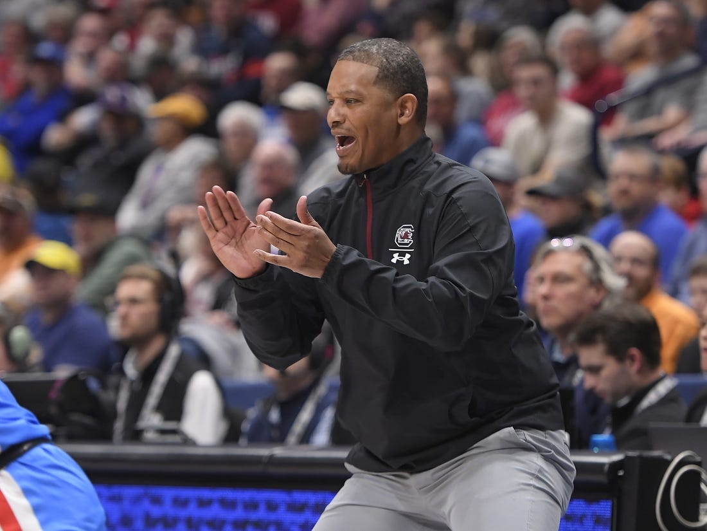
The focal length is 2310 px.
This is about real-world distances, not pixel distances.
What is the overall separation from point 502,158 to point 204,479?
6.95 m

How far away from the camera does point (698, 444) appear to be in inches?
307

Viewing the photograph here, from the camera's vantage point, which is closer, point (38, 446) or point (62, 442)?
point (38, 446)

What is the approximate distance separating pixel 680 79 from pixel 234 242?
11.4 metres

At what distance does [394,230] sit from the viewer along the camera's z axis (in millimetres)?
6254

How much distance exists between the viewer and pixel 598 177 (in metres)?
18.0

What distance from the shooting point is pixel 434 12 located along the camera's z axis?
24.8 meters

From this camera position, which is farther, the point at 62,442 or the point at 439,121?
the point at 439,121

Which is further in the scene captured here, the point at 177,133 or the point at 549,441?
the point at 177,133

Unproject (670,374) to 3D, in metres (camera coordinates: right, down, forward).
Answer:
(1.72, 0.59, 12.56)

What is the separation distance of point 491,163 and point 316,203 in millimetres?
8985

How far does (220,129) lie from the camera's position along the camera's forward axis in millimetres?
22000

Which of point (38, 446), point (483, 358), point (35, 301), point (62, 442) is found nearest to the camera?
point (483, 358)

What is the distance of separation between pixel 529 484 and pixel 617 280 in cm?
574

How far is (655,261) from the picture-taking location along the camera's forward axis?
13.1m

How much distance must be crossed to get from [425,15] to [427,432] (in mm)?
18488

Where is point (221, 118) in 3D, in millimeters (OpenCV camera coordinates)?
(-1251, -1394, 21906)

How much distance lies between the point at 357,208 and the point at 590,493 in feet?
5.66

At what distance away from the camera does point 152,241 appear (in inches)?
816

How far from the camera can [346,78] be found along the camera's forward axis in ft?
20.6

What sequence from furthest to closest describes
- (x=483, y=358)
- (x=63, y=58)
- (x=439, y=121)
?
1. (x=63, y=58)
2. (x=439, y=121)
3. (x=483, y=358)

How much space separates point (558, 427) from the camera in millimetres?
6359

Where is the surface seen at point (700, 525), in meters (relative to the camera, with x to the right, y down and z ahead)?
(1.10, 0.82, 7.35)
